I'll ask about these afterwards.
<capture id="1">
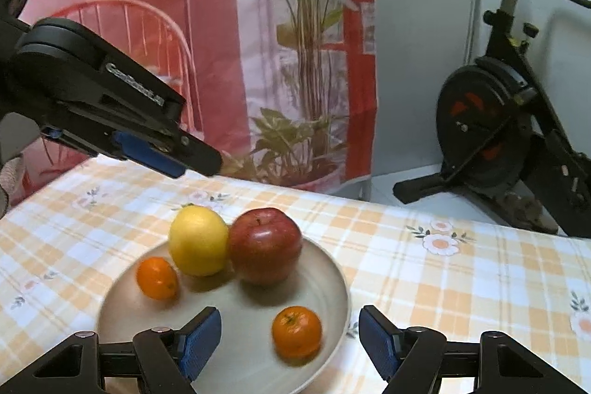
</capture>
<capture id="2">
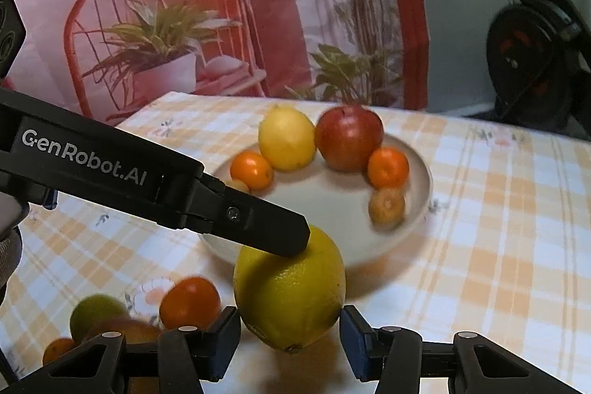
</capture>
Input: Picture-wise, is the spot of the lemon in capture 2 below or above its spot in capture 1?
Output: Above
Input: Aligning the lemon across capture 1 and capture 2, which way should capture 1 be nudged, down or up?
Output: Up
